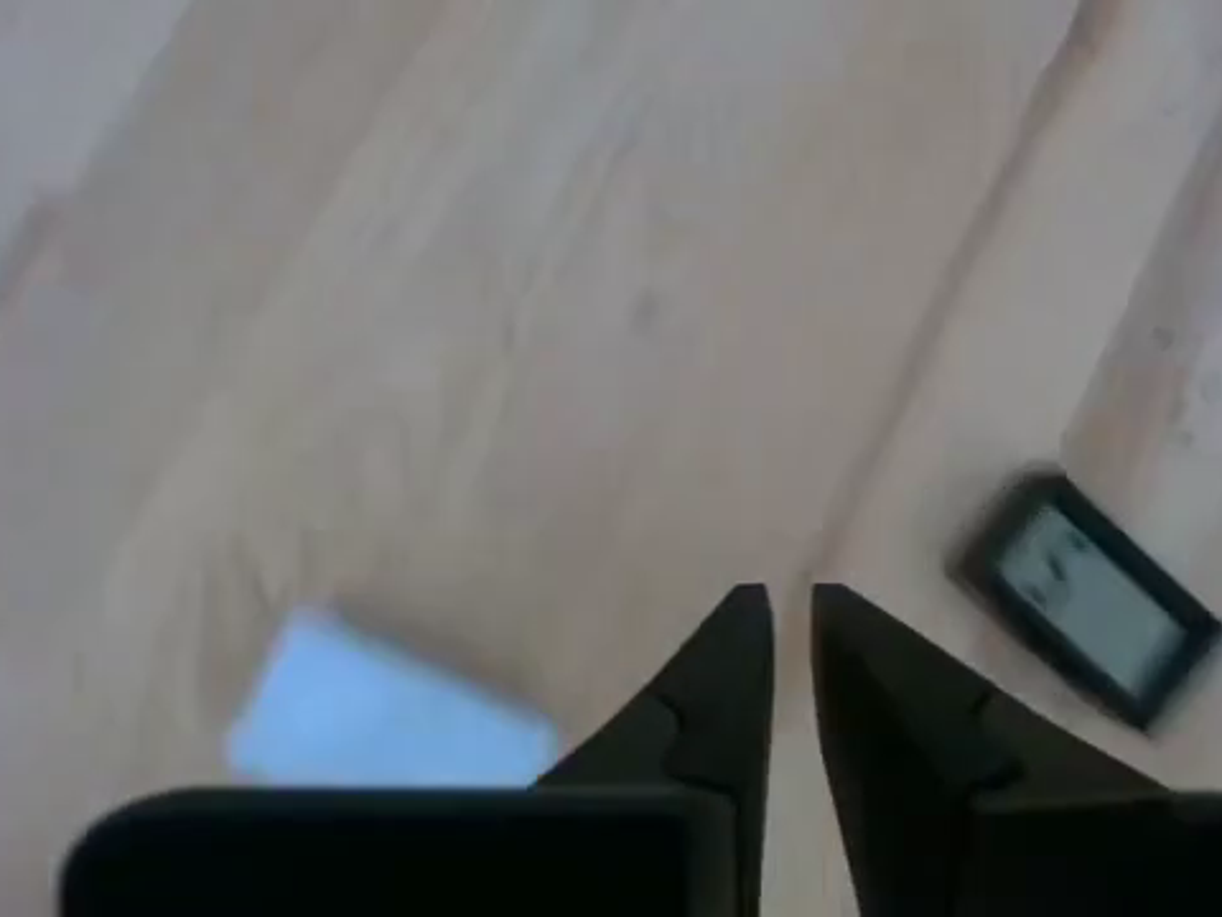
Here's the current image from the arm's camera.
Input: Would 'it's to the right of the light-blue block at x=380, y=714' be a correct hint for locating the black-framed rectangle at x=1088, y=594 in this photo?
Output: yes
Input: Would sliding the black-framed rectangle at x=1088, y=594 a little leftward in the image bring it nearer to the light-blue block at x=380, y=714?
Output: yes
